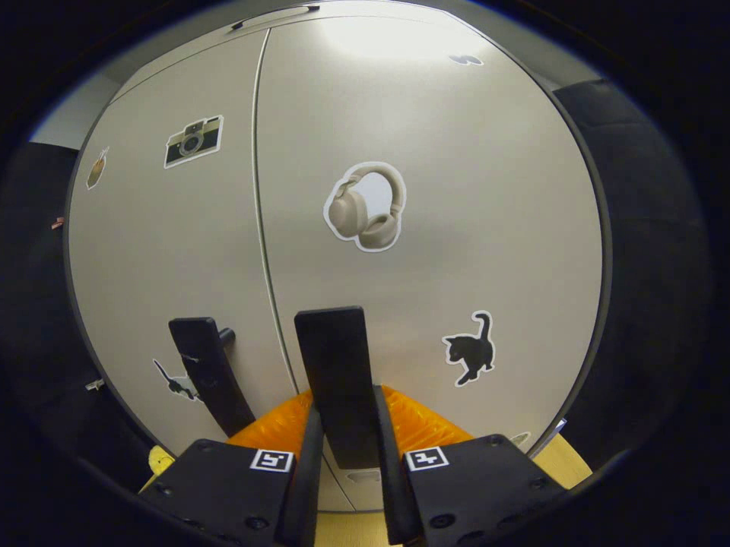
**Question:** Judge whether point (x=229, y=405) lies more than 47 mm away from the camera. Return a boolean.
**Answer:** true

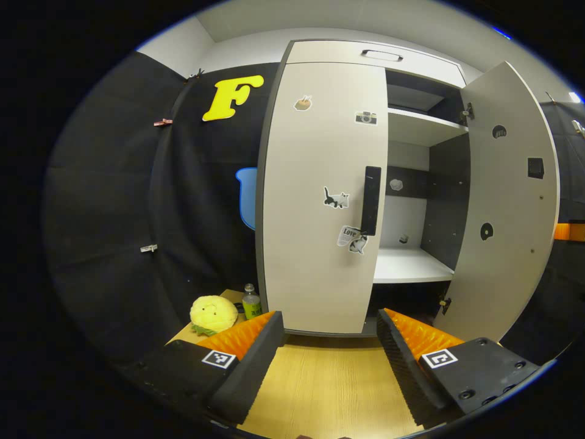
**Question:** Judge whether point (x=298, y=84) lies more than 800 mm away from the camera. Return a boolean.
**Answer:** false

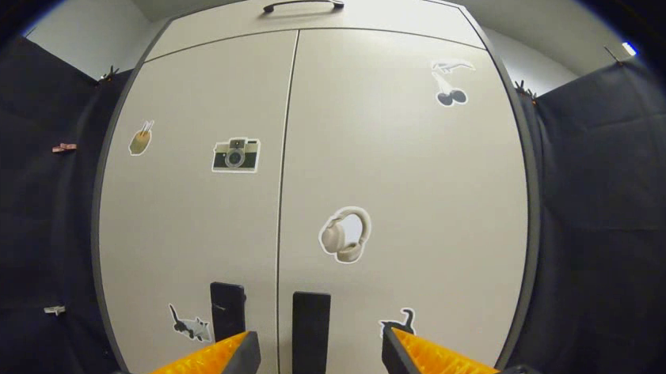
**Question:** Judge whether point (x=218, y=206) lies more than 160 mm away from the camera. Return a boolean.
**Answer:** true

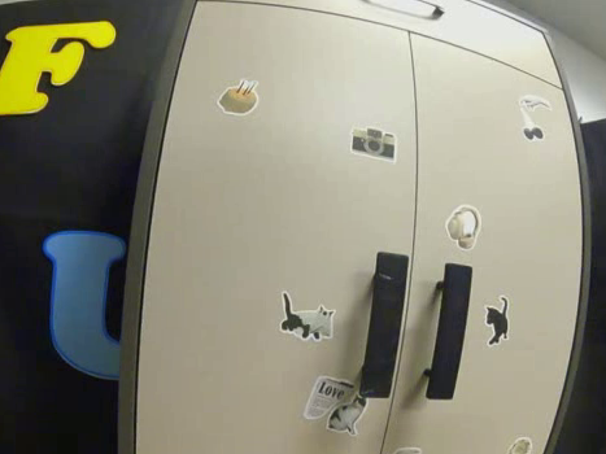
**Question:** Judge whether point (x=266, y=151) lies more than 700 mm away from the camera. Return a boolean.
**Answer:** false

